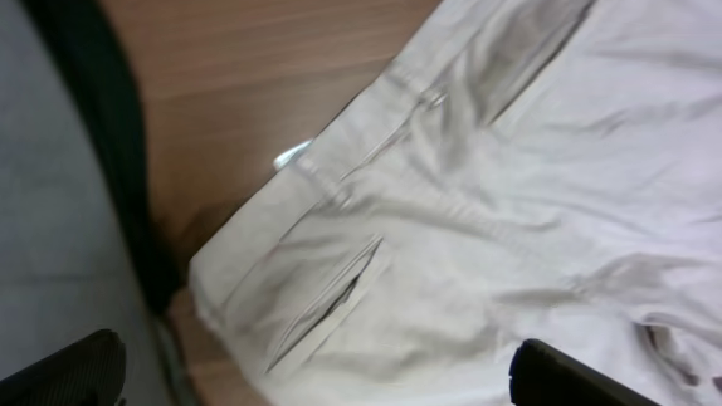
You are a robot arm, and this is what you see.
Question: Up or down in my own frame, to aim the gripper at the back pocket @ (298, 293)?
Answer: down

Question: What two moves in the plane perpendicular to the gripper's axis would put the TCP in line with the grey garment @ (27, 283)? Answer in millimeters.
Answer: 205 to the left / 98 down

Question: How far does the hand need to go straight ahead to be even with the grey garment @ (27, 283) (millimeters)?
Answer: 159

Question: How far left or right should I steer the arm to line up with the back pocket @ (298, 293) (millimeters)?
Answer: 19 to the left

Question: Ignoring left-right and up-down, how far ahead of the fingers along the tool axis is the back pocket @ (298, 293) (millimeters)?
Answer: 201

